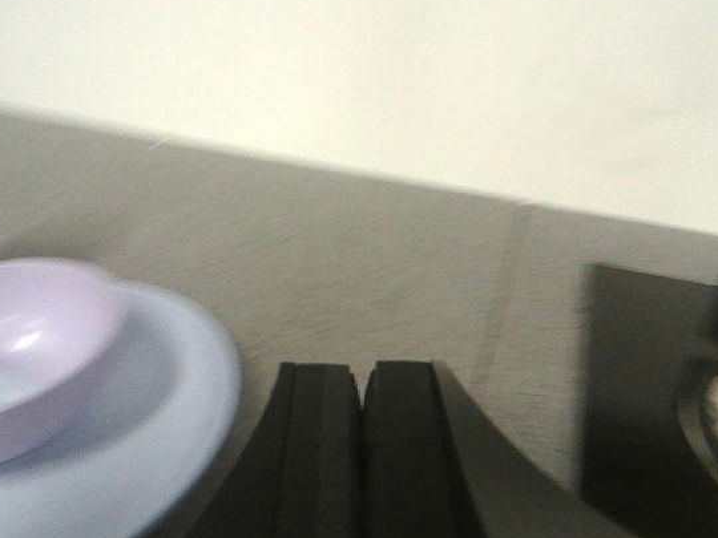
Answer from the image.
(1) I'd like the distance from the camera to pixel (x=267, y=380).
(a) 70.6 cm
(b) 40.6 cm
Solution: b
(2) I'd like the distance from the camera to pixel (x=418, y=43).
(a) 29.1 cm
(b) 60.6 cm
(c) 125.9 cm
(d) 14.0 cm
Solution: b
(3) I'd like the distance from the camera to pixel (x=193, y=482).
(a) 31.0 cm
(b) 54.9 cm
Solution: a
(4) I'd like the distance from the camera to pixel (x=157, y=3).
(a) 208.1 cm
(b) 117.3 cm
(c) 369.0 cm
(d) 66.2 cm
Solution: d
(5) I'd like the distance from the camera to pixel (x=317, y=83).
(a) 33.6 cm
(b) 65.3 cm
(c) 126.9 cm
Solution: b
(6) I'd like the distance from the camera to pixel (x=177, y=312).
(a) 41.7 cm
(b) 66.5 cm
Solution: a
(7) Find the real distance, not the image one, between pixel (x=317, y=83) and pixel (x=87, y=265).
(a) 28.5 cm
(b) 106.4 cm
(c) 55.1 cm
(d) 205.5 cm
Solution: a
